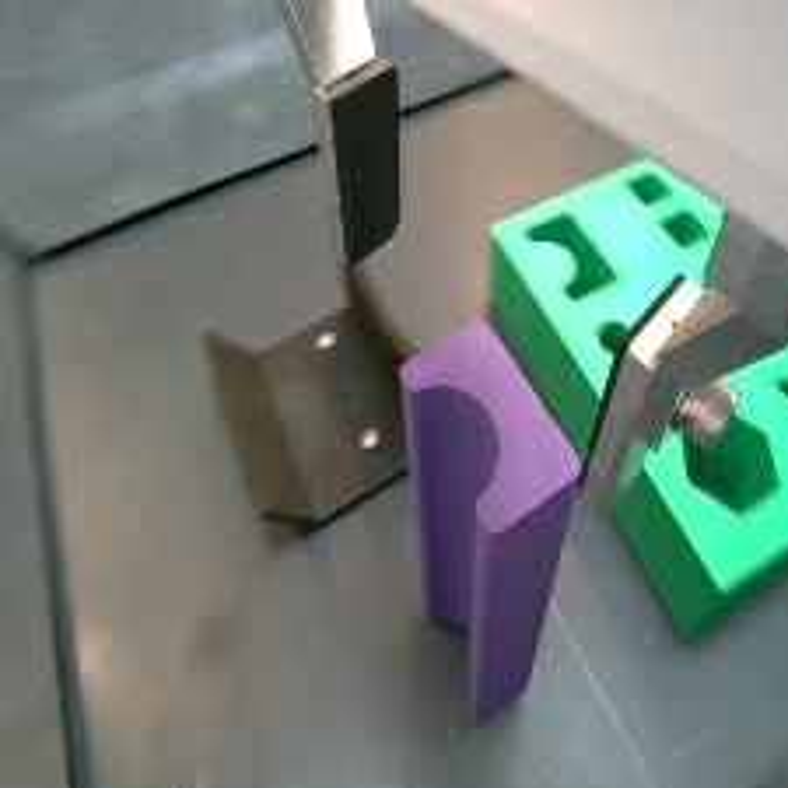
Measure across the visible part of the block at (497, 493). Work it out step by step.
Physical span ≈ 15.1 cm
Edges: (479, 323), (519, 692)
Span in the image = √((519 - 479)² + (692 - 323)²) = 371 px
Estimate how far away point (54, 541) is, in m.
0.333
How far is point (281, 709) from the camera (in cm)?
28.6
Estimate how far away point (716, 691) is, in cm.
28.6
